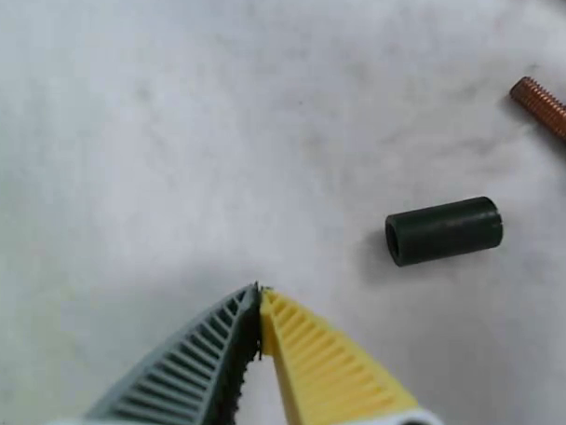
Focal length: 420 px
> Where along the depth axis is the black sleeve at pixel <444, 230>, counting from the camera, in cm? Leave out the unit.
13.7
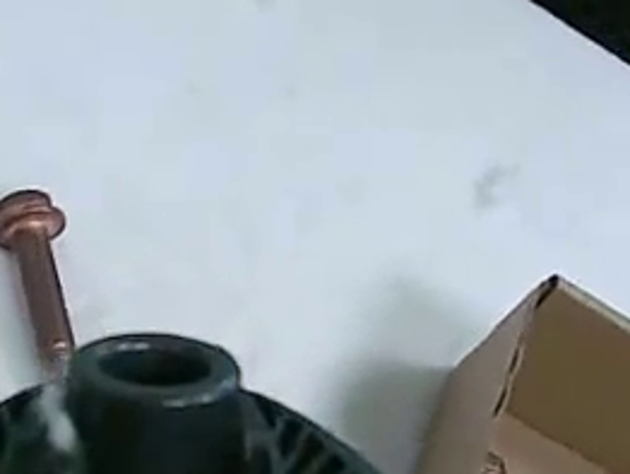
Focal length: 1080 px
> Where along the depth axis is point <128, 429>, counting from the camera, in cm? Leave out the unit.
11.2
